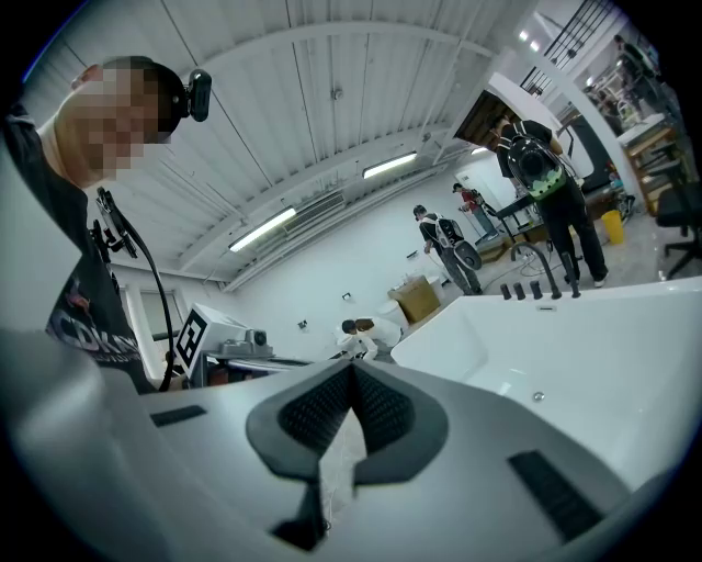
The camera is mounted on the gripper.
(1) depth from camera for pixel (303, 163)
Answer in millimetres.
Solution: Around 1739 millimetres.
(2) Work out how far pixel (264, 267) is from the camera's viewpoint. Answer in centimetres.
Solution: Around 295.3 centimetres.
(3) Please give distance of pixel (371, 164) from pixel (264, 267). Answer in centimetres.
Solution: Around 258.2 centimetres.
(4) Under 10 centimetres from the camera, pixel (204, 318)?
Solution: Nope.
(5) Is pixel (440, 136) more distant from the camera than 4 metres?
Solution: Nope.
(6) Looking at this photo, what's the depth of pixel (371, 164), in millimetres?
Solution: Around 2435 millimetres.
